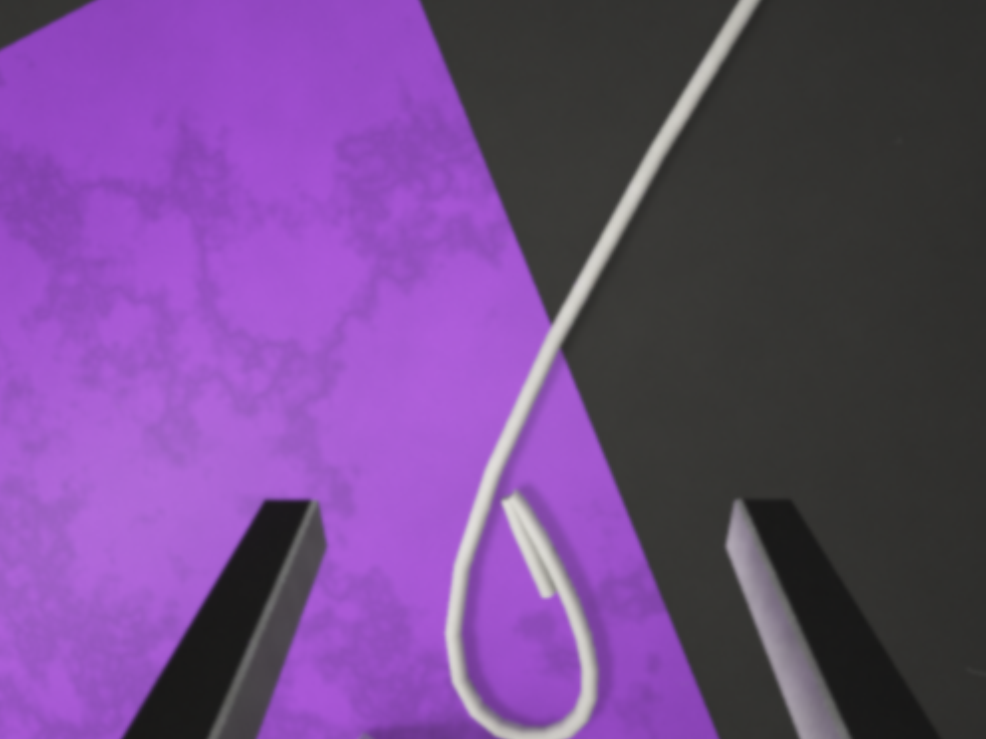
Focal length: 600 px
Prompt: Relative to my fingertips, how far to the side is the spot at pixel x=893, y=86?
Response: Right: 120 millimeters

Prompt: How should I move, left or right, to get my gripper in line with the spot at pixel x=981, y=202?
Response: Right

Prompt: How far ahead of the fingertips is the spot at pixel x=893, y=86, measured along the gripper's pointing direction?
Response: 140 millimeters

Prompt: I need the approach-axis distance from the fingertips to the spot at pixel x=981, y=202.
Response: 122 millimeters

Prompt: Homework: given the wrist camera view, must the robot's hand move up or down to point directly at the spot at pixel x=981, y=202?
Response: Up

